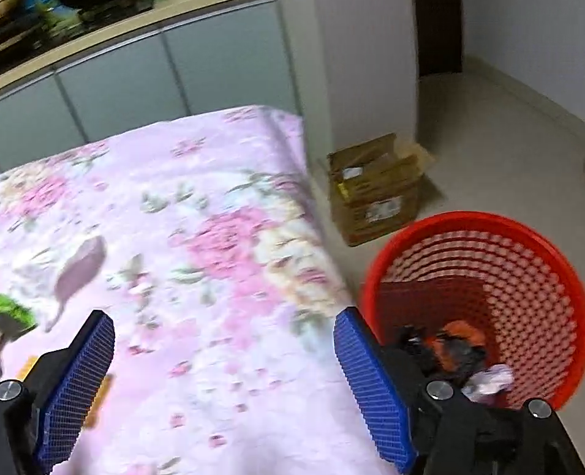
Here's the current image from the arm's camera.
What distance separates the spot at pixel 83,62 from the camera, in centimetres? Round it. 92 centimetres
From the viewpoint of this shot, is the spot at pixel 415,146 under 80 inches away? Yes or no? yes
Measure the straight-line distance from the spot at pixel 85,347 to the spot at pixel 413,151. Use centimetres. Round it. 118 centimetres
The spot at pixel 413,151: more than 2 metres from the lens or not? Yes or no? no
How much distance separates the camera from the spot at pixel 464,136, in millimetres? 1564 millimetres
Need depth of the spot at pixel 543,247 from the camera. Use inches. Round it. 11 inches
